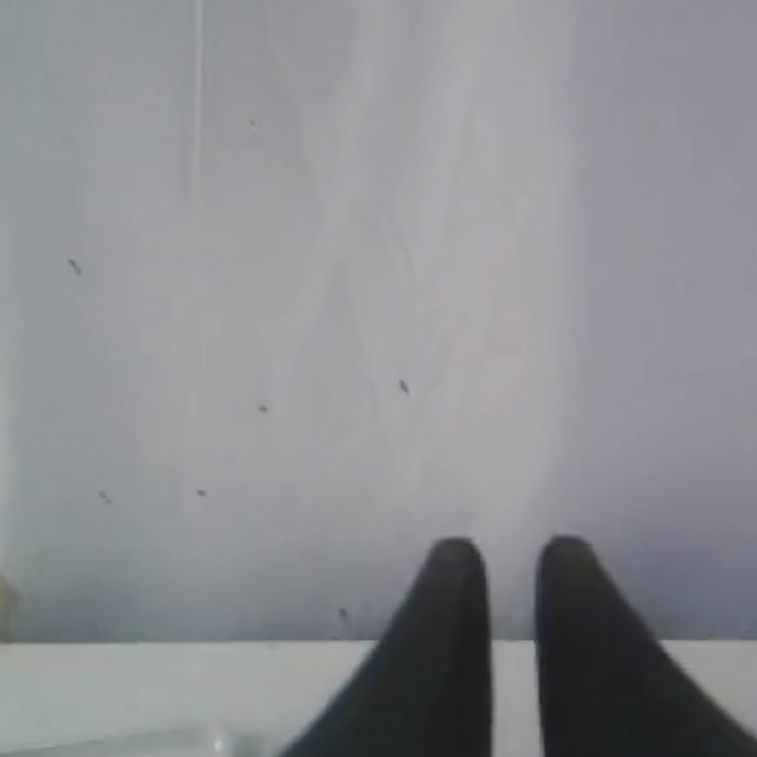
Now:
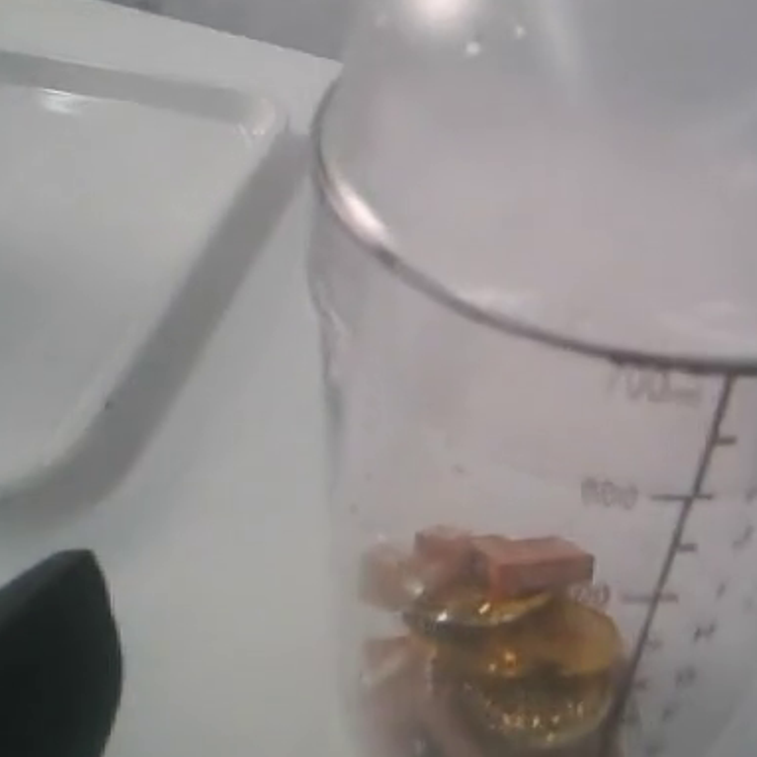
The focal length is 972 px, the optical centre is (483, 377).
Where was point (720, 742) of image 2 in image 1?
out of view
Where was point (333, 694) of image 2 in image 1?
out of view
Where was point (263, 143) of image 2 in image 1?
out of view
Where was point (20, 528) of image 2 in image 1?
out of view
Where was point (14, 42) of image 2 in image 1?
[30, 727]
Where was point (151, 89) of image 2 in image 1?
[136, 737]
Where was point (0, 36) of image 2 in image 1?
[19, 725]
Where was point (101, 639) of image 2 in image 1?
on the gripper
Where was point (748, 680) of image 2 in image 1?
out of view
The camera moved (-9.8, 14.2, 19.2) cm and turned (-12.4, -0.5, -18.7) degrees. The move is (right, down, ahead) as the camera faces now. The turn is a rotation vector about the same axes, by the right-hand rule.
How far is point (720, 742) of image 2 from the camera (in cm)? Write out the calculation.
Match in image 1: out of view, so can't triangulate
Depth ≈ 24.3 cm
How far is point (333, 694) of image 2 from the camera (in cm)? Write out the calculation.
Match in image 1: out of view, so can't triangulate
Depth ≈ 23.8 cm
